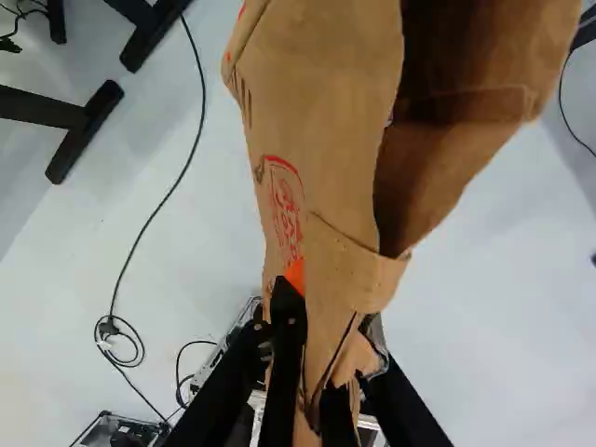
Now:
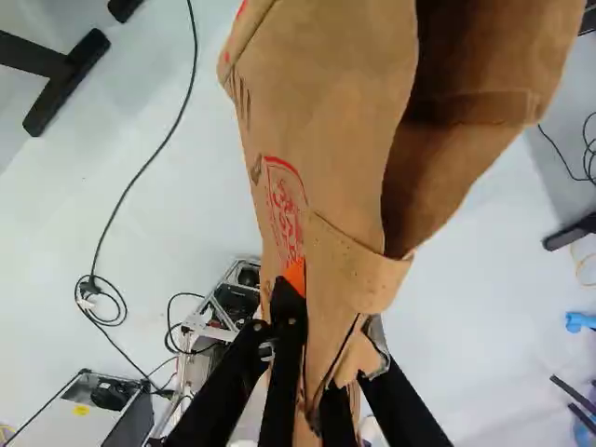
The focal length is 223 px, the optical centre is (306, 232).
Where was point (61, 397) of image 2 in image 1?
[81, 442]
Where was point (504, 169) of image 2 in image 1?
[538, 182]
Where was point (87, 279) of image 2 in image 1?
[105, 320]
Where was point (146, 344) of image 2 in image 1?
[163, 385]
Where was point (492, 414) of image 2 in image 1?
out of view
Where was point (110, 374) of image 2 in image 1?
[129, 417]
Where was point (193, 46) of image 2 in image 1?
[201, 92]
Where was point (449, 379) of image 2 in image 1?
[497, 421]
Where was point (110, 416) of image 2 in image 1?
out of view
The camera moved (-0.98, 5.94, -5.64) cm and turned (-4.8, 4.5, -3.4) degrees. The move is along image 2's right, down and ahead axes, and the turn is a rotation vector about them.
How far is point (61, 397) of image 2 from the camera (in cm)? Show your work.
Same point in image 1: (81, 442)
Lens distortion: too large to triangulate
Depth: about 122.5 cm
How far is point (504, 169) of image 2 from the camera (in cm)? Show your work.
Same point in image 1: (538, 182)
Lens distortion: too large to triangulate
Depth: about 99.7 cm
